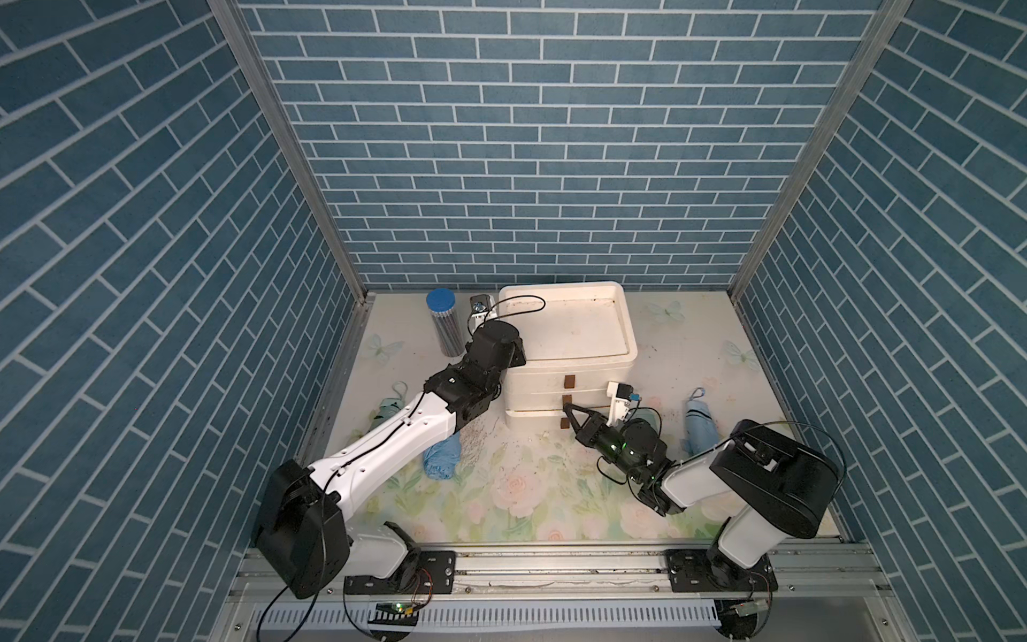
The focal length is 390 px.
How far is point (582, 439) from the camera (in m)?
0.756
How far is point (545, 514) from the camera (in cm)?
82.6
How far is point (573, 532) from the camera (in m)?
0.804
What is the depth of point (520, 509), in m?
0.830
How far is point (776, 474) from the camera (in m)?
0.502
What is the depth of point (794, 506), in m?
0.452
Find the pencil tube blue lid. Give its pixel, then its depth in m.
(441, 302), 0.933 m
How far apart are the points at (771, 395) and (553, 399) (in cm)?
59.9
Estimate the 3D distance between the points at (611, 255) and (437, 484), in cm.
77.8
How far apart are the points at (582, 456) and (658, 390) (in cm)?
27.4
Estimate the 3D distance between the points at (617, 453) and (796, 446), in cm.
31.8
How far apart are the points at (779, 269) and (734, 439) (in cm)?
72.1
